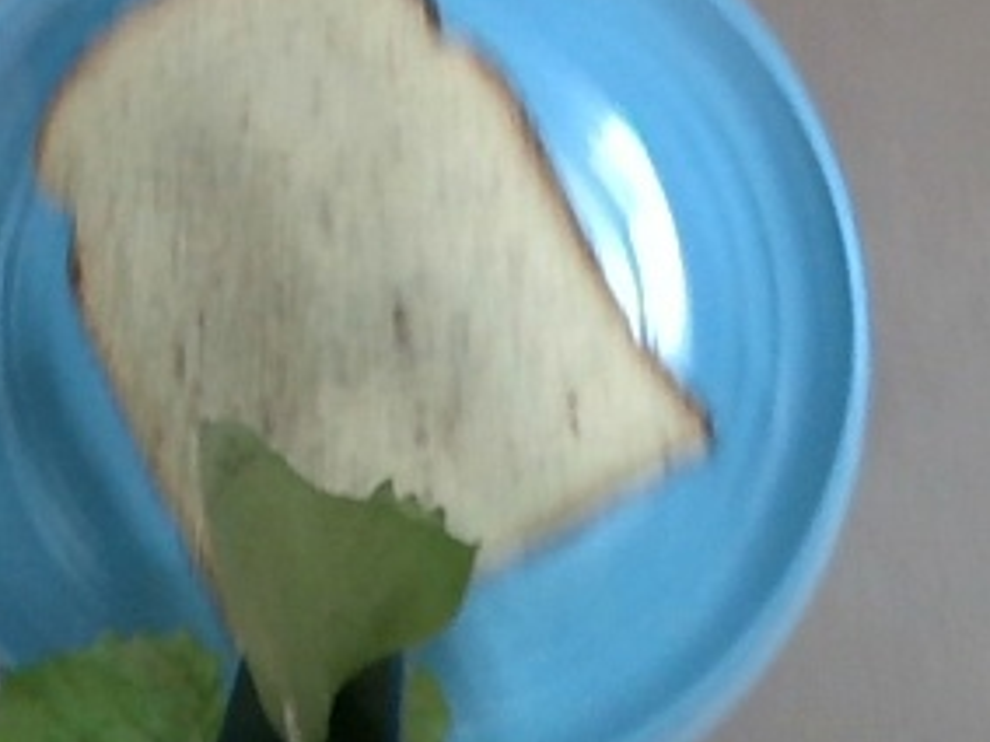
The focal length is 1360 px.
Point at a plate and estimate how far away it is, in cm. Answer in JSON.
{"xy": [767, 250], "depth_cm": 26.4}
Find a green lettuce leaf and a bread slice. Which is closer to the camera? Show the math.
Green lettuce leaf: pixel (327, 565), depth ≈ 14.5 cm
Bread slice: pixel (341, 264), depth ≈ 25.7 cm
Compare the depths: 14.5 < 25.7
Answer: green lettuce leaf
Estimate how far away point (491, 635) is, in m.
0.28
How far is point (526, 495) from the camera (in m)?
0.26
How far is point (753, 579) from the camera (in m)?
0.26
